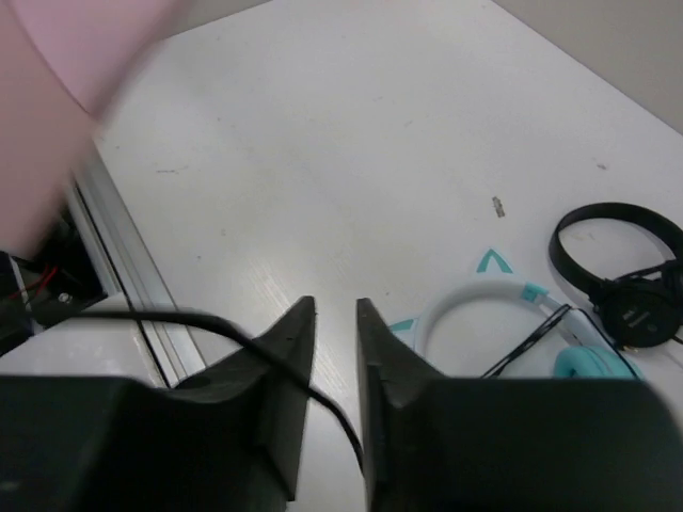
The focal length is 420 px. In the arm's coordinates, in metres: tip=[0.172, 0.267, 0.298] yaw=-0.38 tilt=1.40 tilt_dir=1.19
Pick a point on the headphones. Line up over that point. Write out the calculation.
Headphones: pixel (636, 308)
Spot straight below the gripper: (345, 425)
Gap right in the image: about 0.286 m
Gap up in the image: about 0.101 m
Image right, in the arm's axes = (cos(yaw), sin(yaw)) = (cos(-0.38), sin(-0.38)) = (0.929, -0.371)
Image up, in the arm's axes = (-sin(yaw), cos(yaw)) = (0.371, 0.929)
Move = gap right * image right + gap up * image up = 0.286 * (0.929, -0.371) + 0.101 * (0.371, 0.929) = (0.303, -0.012) m
New position = tip + move = (0.172, 0.267) + (0.303, -0.012) = (0.475, 0.255) m
Length of the move = sqrt(0.303^2 + (-0.012)^2) = 0.303 m
Lined up already (within 0.02 m)? 0.303 >= 0.02, so no
